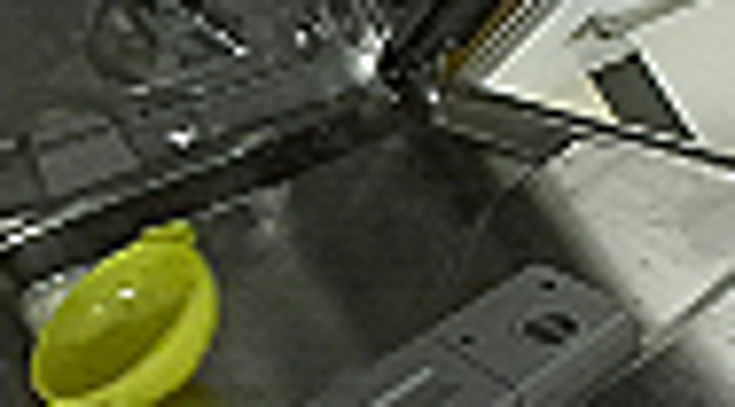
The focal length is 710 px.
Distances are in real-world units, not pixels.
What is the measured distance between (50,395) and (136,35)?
32.2 cm

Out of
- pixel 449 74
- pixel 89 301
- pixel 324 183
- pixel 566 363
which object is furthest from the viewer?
pixel 449 74

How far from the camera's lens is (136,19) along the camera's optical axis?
0.62 metres

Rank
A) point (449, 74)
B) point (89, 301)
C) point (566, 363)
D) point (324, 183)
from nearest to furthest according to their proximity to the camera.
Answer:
1. point (566, 363)
2. point (89, 301)
3. point (324, 183)
4. point (449, 74)

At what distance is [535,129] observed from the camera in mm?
656

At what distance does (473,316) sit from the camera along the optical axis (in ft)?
1.28

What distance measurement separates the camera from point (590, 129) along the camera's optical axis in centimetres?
60.6

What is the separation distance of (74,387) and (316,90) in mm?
359

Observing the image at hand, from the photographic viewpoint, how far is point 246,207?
1.981 ft

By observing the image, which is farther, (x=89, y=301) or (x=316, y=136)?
(x=316, y=136)

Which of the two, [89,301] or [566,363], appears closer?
[566,363]

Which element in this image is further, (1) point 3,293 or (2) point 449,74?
(2) point 449,74

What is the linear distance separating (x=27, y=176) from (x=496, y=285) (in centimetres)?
39.0

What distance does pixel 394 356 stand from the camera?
1.230ft

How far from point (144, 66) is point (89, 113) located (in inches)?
2.49

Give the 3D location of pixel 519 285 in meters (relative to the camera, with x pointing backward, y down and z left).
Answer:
(-0.408, 0.048, -0.089)

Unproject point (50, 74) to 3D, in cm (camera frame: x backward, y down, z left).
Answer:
(-59.3, -10.4, 25.7)

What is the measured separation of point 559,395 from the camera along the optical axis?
35.6 centimetres

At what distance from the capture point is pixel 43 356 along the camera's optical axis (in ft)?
1.53

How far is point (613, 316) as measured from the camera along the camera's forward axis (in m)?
0.38

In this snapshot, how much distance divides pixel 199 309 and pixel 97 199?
0.646ft

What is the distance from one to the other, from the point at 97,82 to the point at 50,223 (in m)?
0.12

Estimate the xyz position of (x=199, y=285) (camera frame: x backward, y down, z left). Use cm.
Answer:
(-47.1, 5.5, 11.1)
